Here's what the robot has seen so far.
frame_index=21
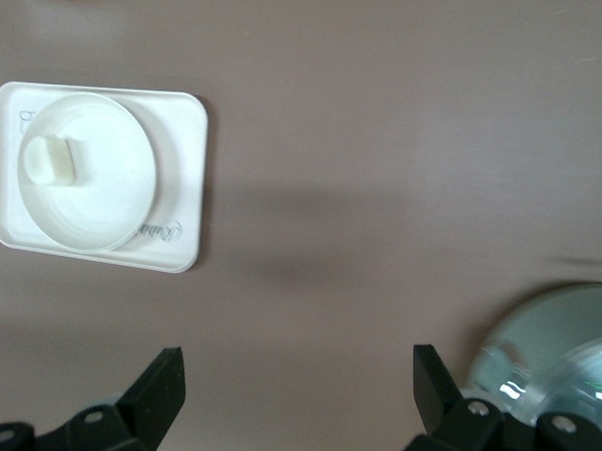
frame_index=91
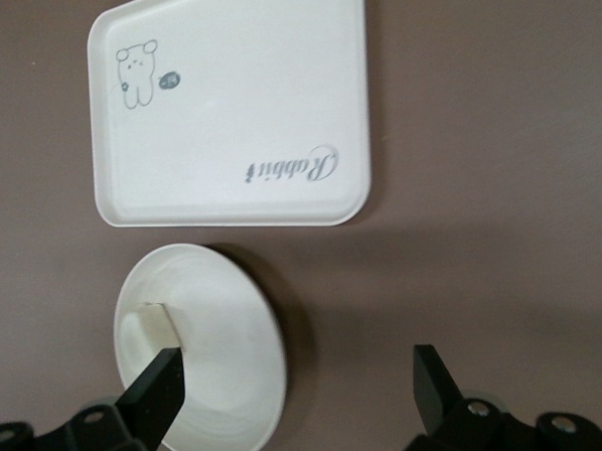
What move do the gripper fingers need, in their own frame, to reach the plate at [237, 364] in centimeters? 6.5 centimeters left; 9.8 centimeters down; 17.2 centimeters forward
